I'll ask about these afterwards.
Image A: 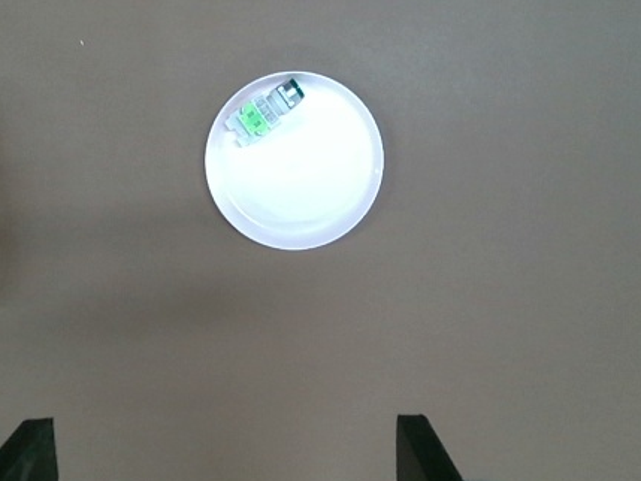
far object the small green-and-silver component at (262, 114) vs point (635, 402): point (635, 402)
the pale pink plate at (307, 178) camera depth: 0.615 meters
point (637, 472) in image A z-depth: 0.702 meters
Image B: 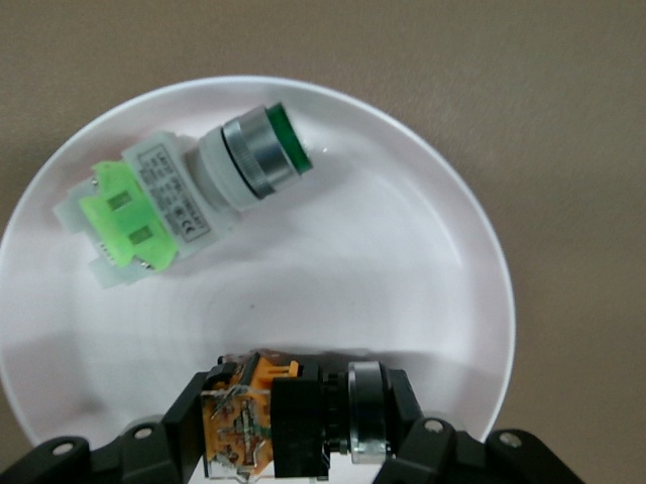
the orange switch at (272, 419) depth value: 0.125 meters
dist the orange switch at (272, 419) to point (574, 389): 0.128 meters
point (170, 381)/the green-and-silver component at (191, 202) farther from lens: point (170, 381)
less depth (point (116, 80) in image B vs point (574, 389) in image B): point (116, 80) in image B
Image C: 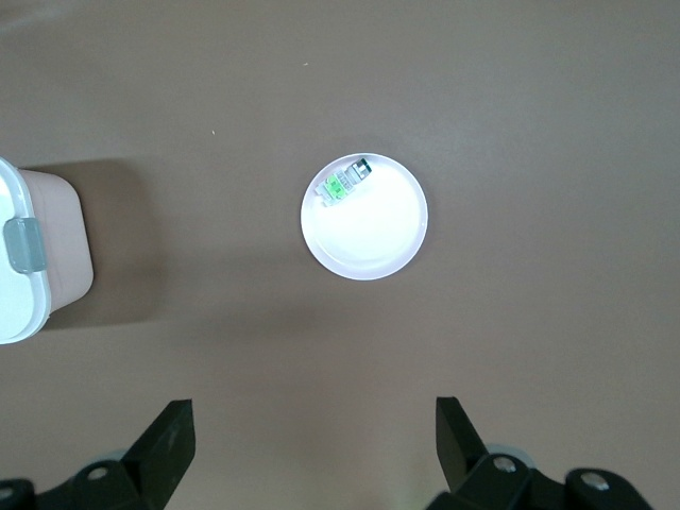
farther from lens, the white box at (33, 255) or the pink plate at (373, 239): the pink plate
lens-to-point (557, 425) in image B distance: 0.166 meters
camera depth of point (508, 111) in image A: 0.614 meters
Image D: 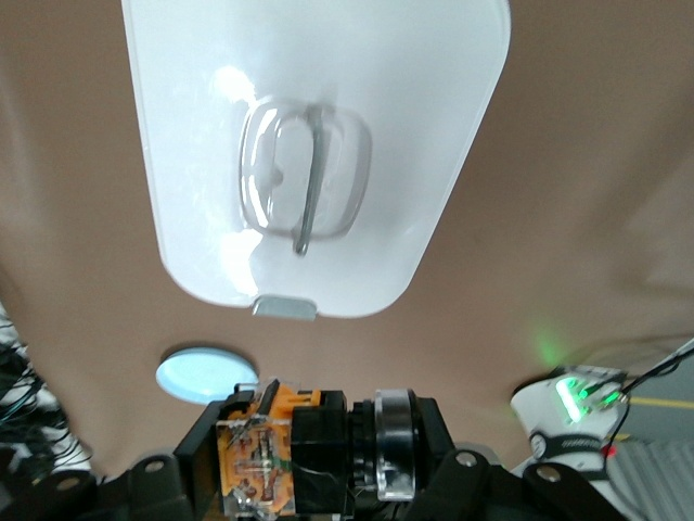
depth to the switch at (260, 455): 0.130 meters
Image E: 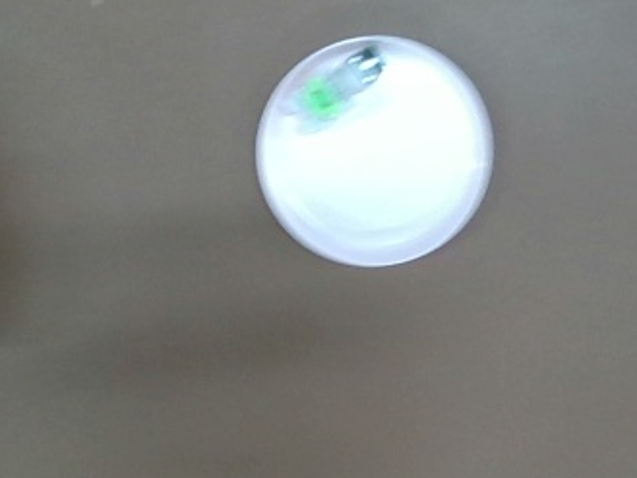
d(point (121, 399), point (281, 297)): 0.172 meters
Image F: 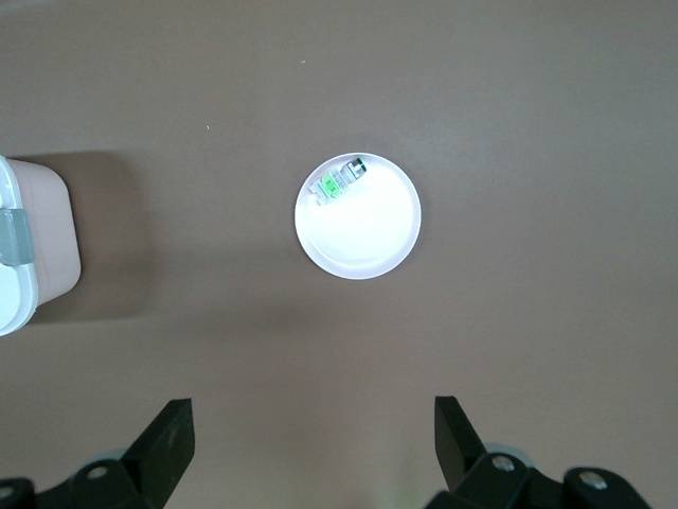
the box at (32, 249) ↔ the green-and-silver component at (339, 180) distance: 0.392 meters
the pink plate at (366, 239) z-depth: 0.619 meters
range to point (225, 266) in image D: 0.388 meters
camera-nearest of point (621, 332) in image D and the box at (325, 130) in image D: the box at (325, 130) in image D
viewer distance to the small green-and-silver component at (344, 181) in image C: 0.581 meters
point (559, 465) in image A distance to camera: 0.696 meters
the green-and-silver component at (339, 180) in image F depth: 0.581 meters
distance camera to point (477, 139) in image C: 0.590 meters
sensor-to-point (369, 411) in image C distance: 0.663 meters
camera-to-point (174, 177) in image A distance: 0.609 meters
